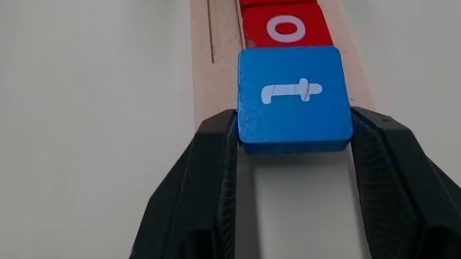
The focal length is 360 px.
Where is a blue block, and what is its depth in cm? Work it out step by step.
Pixel: (293, 95)
Opposite edges: (238, 102), (347, 98)
Apparent span = √((347 − 238)² + (102 − 98)²) = 109 px
True span ≈ 2.9 cm
Distance = focal length × true span / apparent span = 360 × 2.9 / 109 = 9.6 cm
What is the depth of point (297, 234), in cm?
10.3
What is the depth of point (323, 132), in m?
0.09
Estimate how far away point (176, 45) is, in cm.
14.3
